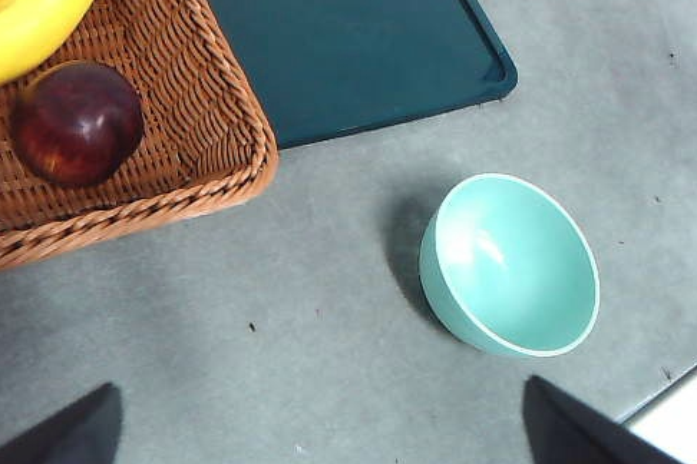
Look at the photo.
**If both were moved onto an empty tray, which would take up more of its surface, the teal bowl near 509,264 or the plum?**
the teal bowl

**Suppose the plum and the teal bowl near 509,264 traded containers that were each made to measure. Which would end up with spare room, the teal bowl near 509,264 or the plum?**
the plum

**If this image were split down the middle into two tiles, which tile would hold the teal bowl near 509,264, left or right?**
right

